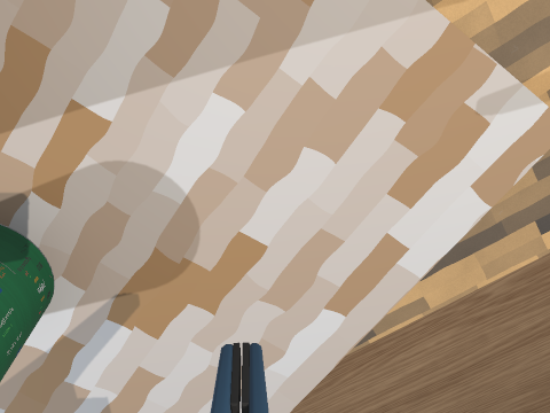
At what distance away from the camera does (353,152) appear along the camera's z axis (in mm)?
246

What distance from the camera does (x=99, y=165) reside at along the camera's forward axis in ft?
0.790

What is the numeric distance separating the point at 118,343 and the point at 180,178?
12.4 cm

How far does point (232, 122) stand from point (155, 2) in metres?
0.066

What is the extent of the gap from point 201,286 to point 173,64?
0.130 m

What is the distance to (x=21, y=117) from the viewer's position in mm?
227

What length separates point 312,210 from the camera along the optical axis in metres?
0.259

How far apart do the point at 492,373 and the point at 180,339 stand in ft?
4.179

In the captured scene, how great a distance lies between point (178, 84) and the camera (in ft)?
0.739

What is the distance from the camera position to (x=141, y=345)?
0.294 m

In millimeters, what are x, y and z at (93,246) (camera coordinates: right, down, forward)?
(-105, 23, 261)

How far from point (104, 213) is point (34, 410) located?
0.167 m

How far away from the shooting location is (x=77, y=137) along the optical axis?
0.233m

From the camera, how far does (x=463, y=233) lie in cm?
27.2

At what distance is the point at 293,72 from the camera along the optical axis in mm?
226

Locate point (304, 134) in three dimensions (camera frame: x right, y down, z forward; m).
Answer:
(0.015, -0.038, 0.240)

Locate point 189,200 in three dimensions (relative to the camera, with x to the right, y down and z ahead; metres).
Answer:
(-0.048, -0.004, 0.252)

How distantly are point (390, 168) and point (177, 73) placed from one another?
123 mm
